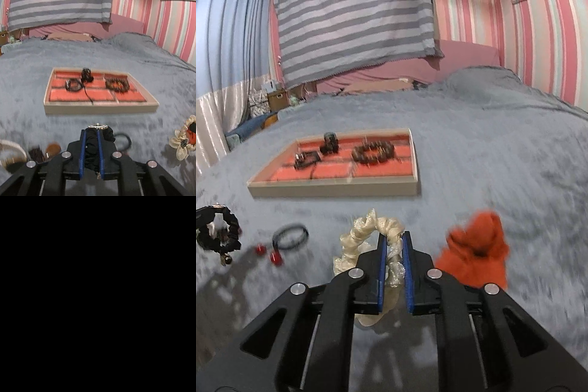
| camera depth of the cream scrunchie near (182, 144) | 15.9 centimeters |
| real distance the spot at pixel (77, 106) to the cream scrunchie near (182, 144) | 23.5 centimeters |
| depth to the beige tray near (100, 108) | 27.8 centimeters |
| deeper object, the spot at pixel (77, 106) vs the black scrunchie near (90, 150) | The spot at pixel (77, 106) |
